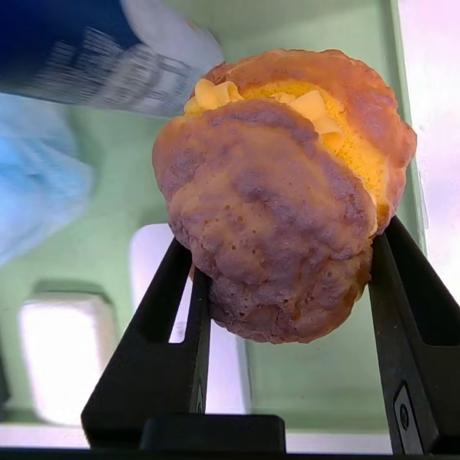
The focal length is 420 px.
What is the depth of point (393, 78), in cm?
21.1
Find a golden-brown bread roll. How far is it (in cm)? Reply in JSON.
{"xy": [282, 157], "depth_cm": 10.2}
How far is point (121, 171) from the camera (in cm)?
26.1
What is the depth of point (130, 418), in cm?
7.9
